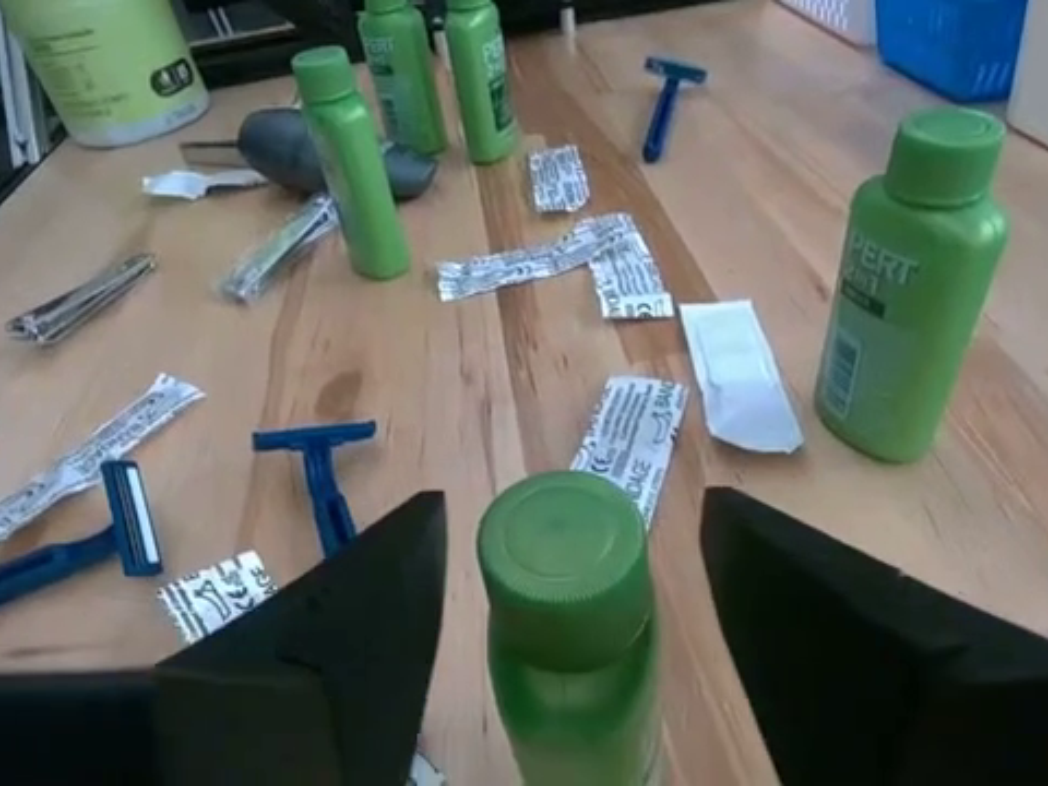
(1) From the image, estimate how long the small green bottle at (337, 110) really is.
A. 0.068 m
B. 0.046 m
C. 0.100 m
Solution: C
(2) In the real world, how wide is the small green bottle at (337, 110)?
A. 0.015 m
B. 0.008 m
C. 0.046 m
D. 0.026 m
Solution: D
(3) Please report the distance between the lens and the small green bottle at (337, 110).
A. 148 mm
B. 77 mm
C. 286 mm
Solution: C
